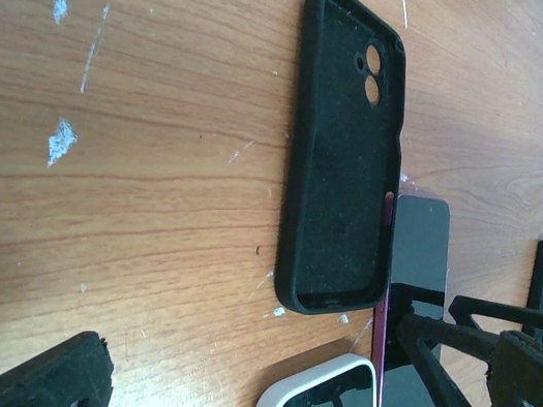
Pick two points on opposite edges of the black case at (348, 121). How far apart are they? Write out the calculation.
True size ~ 15.2 cm
Edges: (328, 312), (361, 4)
Size in pixels = sqrt((361 - 328)**2 + (312 - 4)**2) = 310 px
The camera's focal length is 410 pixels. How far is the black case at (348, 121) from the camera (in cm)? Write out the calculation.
Depth = focal length * true size / size in pixels = 410 * 15.2 / 310 = 20.1 cm
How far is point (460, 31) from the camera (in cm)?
30.9
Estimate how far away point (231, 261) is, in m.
0.160
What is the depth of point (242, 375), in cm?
16.5
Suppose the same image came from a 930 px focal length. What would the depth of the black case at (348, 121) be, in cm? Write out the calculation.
Depth = focal length * true size / size in pixels = 930 * 15.2 / 310 = 45.6 cm
